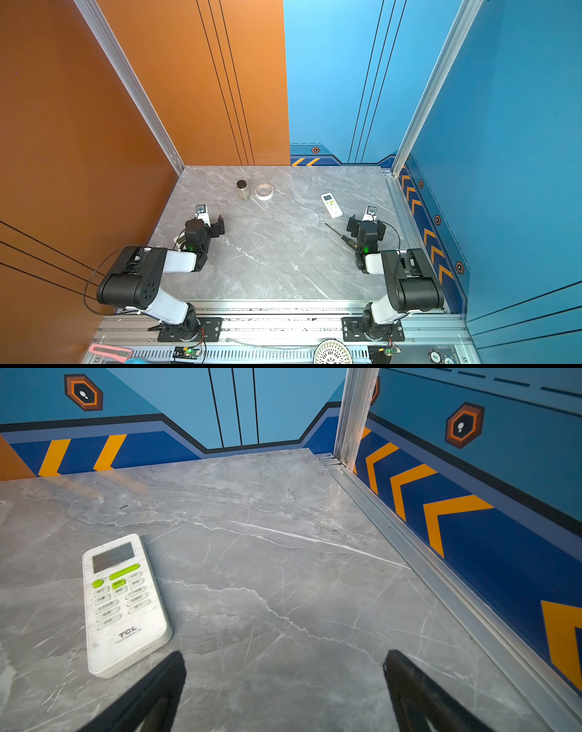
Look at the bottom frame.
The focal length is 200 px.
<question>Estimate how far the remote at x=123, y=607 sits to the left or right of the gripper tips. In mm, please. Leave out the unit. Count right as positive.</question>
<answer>-143</answer>
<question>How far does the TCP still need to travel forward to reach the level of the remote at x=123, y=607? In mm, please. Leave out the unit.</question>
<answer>80</answer>
